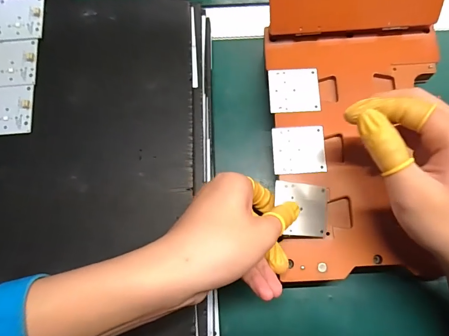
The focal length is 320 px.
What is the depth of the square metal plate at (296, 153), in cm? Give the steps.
Edge pixels: (272, 149), (324, 149)
True span: about 4.8 cm
Span in pixels = 324 - 272 = 52 px
Depth = focal length * true span / span in pixels = 320 * 4.8 / 52 = 29.5 cm
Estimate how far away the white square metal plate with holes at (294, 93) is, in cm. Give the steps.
Edge pixels: (268, 91), (319, 91)
True span: about 4.8 cm
Span in pixels = 319 - 268 = 51 px
Depth = focal length * true span / span in pixels = 320 * 4.8 / 51 = 30.1 cm
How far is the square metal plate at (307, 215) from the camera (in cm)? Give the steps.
Edge pixels: (301, 183), (301, 237)
True span: about 4.6 cm
Span in pixels = 237 - 183 = 54 px
Depth = focal length * true span / span in pixels = 320 * 4.6 / 54 = 27.3 cm
